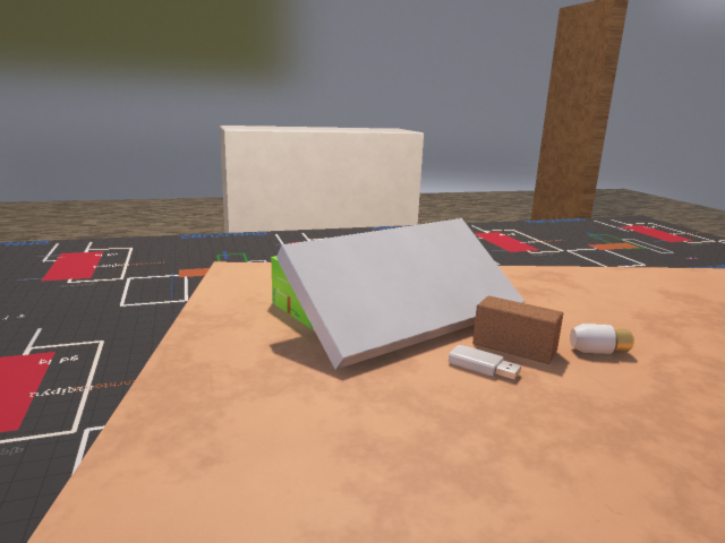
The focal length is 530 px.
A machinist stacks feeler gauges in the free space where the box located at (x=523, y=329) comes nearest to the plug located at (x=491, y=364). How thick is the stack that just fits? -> 0.020 m.
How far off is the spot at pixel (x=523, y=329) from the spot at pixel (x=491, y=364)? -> 0.040 m.
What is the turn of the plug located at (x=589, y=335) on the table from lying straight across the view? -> 3 degrees.
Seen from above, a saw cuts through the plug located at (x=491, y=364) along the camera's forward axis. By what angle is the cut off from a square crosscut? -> 33 degrees.
